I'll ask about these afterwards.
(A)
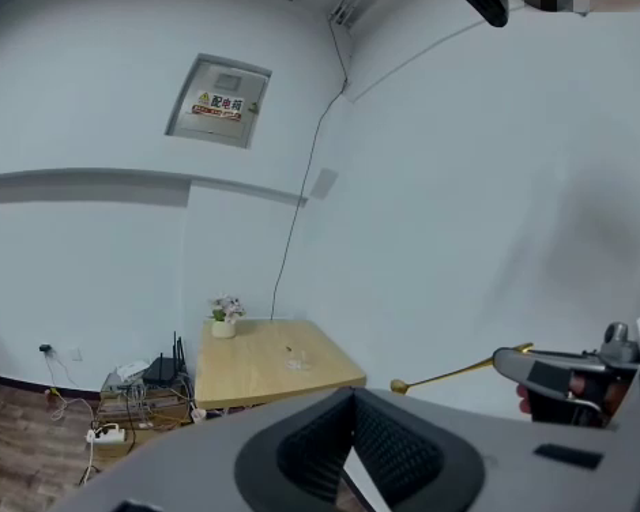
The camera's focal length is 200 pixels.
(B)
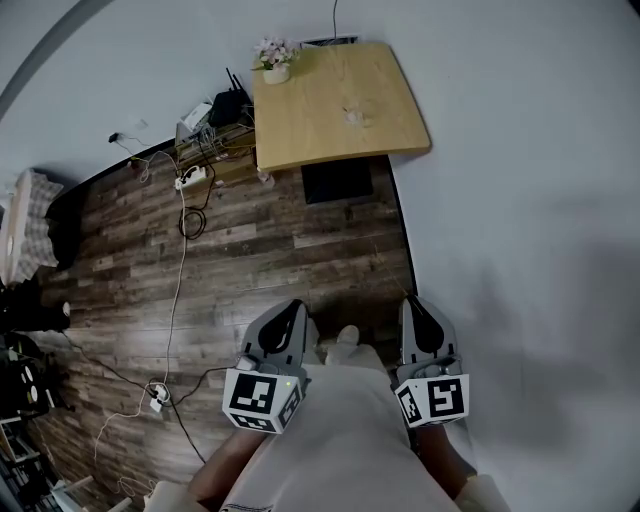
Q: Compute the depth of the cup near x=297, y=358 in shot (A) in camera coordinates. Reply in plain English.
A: The cup near x=297, y=358 in shot (A) has a depth from the camera of 79.9 centimetres.
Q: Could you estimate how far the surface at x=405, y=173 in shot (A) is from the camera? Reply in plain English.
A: The camera sees the surface at x=405, y=173 in shot (A) at a depth of 72.7 centimetres.
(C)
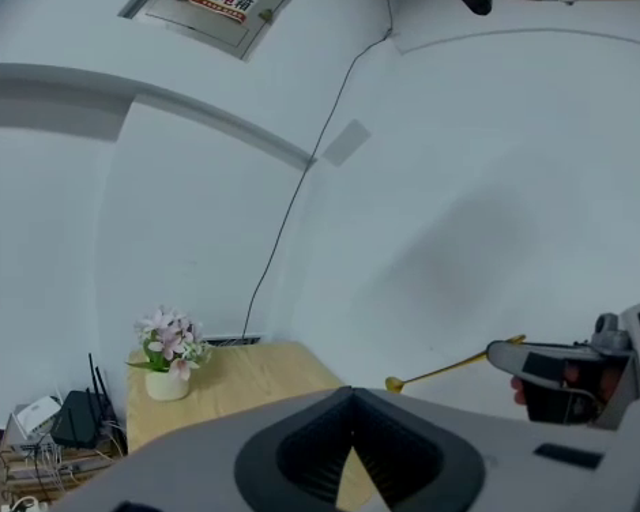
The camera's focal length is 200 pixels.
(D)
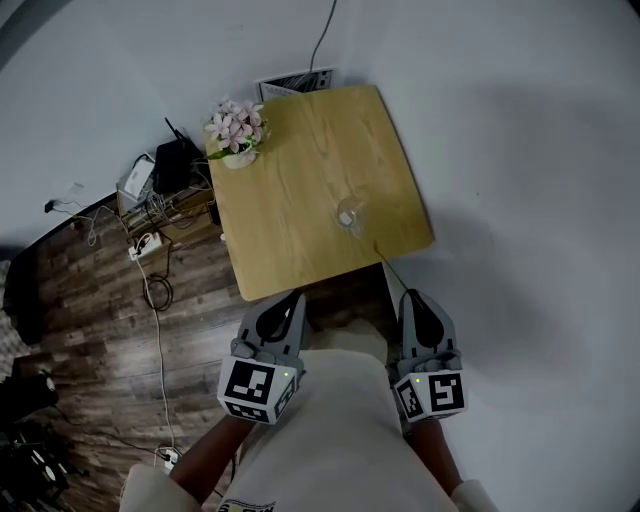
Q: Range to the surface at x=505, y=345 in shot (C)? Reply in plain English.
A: Relative to the camera, the surface at x=505, y=345 in shot (C) sits at a depth of 12.5 centimetres.
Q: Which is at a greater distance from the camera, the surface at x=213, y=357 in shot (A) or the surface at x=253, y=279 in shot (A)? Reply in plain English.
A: Between the surface at x=253, y=279 in shot (A) and the surface at x=213, y=357 in shot (A), the one that lies farther from the camera is the surface at x=253, y=279 in shot (A).
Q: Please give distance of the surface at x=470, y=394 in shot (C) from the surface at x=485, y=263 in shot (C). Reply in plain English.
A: A straight line from the surface at x=470, y=394 in shot (C) to the surface at x=485, y=263 in shot (C) would be 33.2 centimetres long.
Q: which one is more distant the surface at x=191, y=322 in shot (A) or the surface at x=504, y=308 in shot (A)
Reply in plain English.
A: Depth comparison of the surface at x=191, y=322 in shot (A) and the surface at x=504, y=308 in shot (A): the farther is the surface at x=191, y=322 in shot (A).
